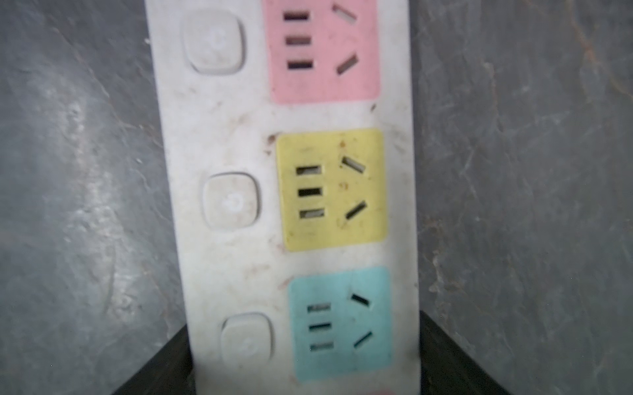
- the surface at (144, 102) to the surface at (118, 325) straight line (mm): 86
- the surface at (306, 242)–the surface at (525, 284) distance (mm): 143
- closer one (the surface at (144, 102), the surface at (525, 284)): surface at (144, 102)
